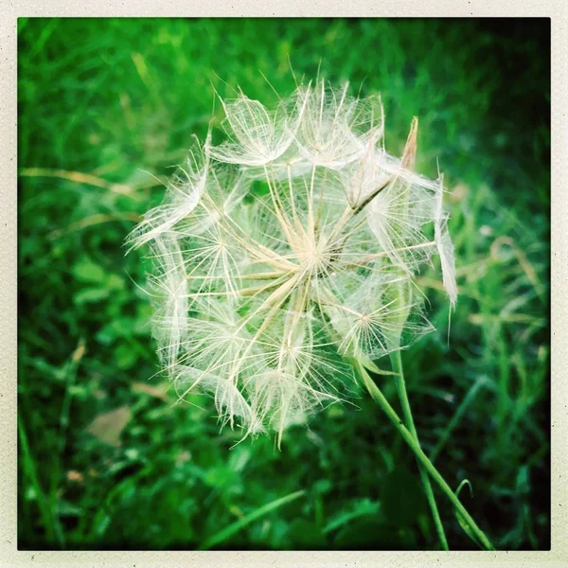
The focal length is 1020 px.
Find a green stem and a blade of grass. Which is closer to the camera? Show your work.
Green stem: pixel (413, 431), depth ≈ 24.1 cm
Blade of grass: pixel (39, 491), depth ≈ 29.2 cm
Comparison: 24.1 < 29.2
Closer: green stem
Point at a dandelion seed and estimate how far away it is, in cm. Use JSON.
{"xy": [291, 257], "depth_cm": 23.7}
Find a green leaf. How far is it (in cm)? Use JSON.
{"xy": [248, 520], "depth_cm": 28.9}
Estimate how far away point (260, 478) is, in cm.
30.7
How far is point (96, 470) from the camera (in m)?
0.308
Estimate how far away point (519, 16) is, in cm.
28.4
